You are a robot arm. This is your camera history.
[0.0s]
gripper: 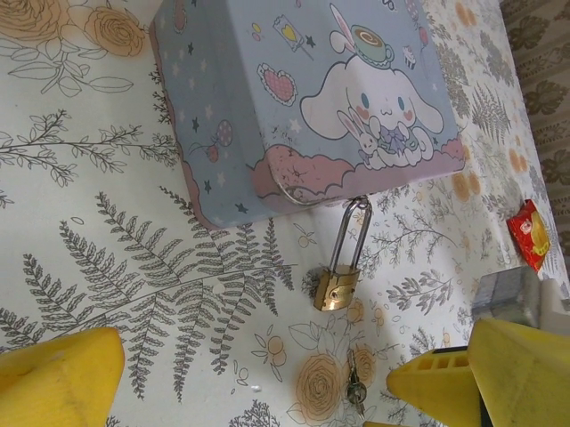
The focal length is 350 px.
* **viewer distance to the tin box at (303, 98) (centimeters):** 15
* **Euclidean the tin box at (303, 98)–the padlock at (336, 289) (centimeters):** 12
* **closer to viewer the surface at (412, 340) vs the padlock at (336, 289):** padlock at (336, 289)
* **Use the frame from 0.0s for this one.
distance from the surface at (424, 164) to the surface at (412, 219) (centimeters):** 13
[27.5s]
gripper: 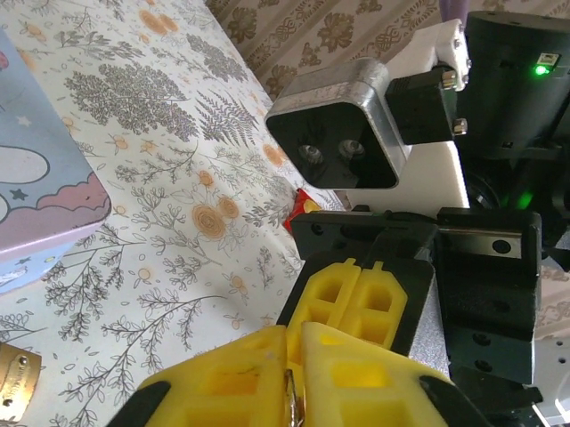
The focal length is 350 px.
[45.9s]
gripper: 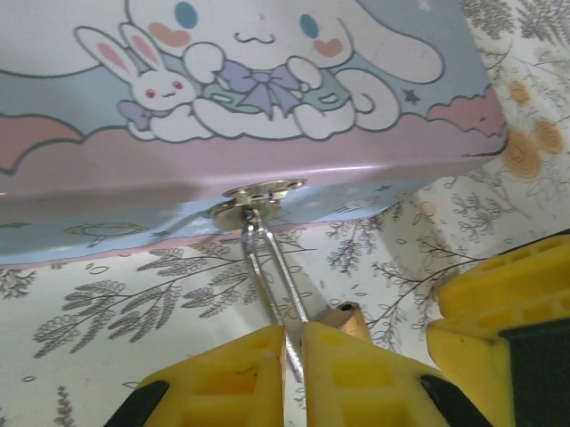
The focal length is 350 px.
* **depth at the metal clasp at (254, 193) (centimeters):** 9
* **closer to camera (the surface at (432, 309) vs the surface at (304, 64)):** surface at (304, 64)
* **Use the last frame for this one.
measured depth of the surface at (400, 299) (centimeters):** 17
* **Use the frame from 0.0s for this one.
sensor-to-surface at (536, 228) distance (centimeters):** 47
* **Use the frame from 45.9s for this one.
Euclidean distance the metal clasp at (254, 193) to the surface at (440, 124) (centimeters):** 6
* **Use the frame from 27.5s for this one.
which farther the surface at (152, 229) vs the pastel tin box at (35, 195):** surface at (152, 229)
